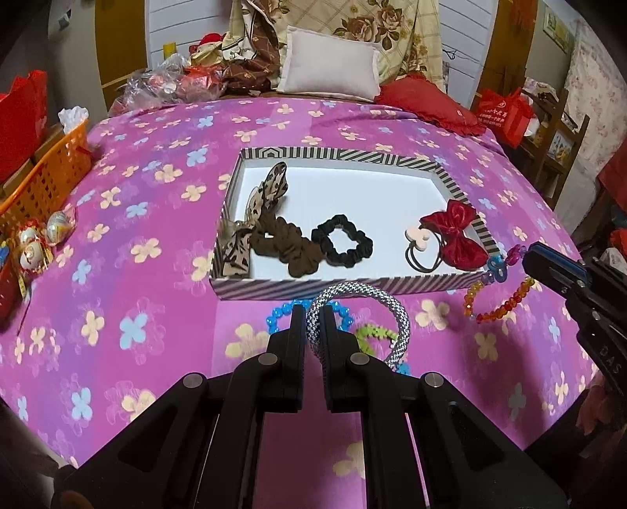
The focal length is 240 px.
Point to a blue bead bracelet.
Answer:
[282,311]

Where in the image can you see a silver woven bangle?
[368, 298]

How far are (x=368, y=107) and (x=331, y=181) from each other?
38.0 cm

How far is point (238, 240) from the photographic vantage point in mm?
220

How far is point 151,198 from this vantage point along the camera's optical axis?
0.30 m

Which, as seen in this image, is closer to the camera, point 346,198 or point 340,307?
point 340,307

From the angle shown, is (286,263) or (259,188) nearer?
(286,263)

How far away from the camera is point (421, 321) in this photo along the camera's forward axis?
22.0 cm

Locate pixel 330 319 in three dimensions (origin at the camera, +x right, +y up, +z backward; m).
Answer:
(0.009, -0.028, -0.106)

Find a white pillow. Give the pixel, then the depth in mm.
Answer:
[329, 67], 735 mm

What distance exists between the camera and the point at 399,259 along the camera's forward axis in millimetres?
265

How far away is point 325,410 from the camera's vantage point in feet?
0.54

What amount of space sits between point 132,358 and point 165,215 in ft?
0.62

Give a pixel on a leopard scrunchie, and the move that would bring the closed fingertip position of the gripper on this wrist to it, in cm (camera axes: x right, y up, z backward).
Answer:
(270,188), offset (-4.3, 11.0, -12.8)

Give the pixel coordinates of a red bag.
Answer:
[510, 114]

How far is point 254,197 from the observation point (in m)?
0.26

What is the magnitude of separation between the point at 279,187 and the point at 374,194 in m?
0.14

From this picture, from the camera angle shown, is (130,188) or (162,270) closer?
(162,270)

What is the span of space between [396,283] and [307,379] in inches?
4.55

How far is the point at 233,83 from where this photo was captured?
70.7cm

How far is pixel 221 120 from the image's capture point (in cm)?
48.3

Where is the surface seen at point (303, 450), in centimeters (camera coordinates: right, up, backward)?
(-0.6, -15.0, -14.2)

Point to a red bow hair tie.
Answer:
[455, 235]
